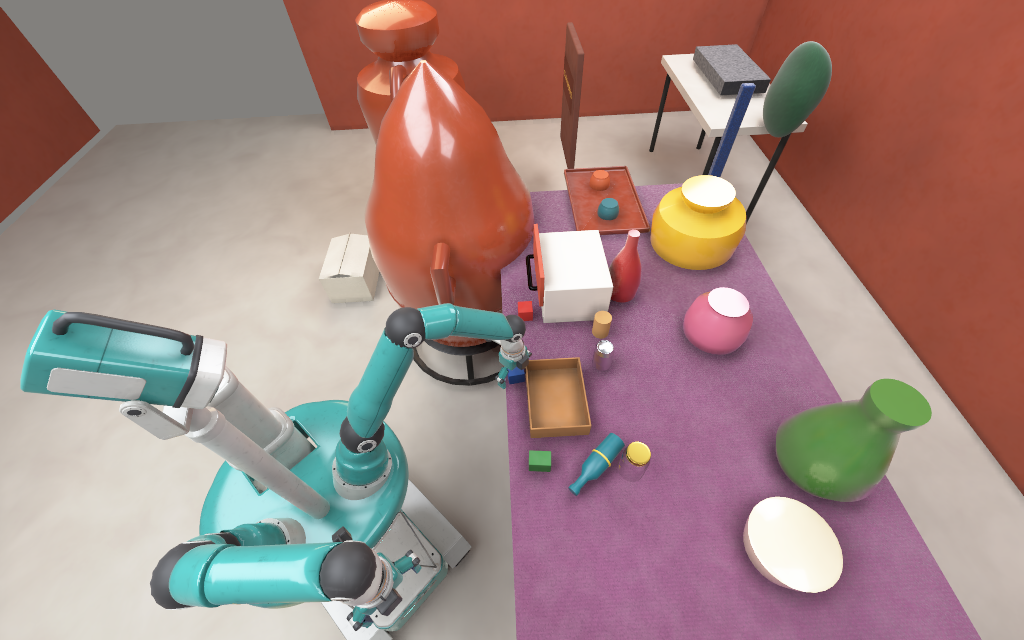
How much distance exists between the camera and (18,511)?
1.96 m

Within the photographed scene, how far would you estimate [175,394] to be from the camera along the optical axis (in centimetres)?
60.9

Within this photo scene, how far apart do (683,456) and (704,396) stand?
214 millimetres

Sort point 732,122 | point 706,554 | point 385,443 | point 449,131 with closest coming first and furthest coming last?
point 706,554 < point 385,443 < point 449,131 < point 732,122

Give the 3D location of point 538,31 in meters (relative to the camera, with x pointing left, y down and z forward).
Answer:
(-0.215, -2.336, 3.492)

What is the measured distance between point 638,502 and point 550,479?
0.767 ft

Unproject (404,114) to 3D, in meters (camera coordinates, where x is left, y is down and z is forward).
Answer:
(0.344, -0.658, 1.380)

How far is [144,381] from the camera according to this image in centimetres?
57.2

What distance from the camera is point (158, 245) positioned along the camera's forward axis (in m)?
3.09

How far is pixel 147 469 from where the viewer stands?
2066mm

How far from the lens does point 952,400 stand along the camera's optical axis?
7.039 feet

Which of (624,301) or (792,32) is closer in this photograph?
(624,301)

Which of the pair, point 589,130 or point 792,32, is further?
point 589,130

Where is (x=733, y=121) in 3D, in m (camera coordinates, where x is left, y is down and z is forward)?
(-1.093, -0.980, 2.128)

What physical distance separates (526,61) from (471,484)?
3411 mm

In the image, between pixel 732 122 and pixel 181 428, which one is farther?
pixel 732 122

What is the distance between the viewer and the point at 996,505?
72.66 inches

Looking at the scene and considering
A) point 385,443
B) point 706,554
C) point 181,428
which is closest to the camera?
point 181,428

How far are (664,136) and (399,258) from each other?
10.279 ft

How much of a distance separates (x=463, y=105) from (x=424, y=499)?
1.51 meters

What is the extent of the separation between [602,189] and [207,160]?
368.4 centimetres

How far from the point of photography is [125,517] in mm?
1932

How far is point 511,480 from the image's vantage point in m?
1.17
